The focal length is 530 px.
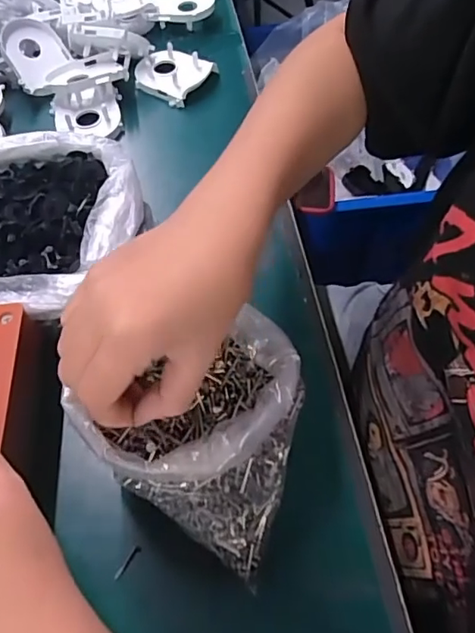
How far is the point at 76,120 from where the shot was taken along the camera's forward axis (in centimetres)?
47.3

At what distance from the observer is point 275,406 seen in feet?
0.922

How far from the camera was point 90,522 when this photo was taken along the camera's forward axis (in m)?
0.335

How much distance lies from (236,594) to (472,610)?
0.121 metres

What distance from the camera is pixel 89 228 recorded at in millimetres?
355

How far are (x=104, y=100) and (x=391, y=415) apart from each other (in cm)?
37.4

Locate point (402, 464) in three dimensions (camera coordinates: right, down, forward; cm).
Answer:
(10.0, 8.6, 37.7)

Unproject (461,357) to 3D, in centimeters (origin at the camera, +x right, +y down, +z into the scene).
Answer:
(10.7, 1.5, 28.5)

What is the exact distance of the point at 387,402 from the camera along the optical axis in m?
0.379

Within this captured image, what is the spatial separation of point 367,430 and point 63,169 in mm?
304

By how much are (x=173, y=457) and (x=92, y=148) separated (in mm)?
264

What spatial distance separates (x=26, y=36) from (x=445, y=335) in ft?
1.568

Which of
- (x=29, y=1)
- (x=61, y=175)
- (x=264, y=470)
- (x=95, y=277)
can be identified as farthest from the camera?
(x=29, y=1)

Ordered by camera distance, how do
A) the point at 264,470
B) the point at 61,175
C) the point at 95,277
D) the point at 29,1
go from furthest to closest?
the point at 29,1, the point at 61,175, the point at 264,470, the point at 95,277

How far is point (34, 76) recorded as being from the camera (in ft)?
1.570

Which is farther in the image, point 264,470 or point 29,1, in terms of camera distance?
point 29,1

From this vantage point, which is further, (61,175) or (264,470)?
(61,175)

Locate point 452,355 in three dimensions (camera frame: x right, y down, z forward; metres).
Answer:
(0.106, 0.015, 0.292)

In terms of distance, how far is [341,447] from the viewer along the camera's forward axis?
357 millimetres

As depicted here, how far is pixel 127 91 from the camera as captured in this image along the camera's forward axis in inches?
19.92

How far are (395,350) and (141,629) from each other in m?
0.206

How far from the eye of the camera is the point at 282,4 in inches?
64.76

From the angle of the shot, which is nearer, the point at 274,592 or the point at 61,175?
the point at 274,592
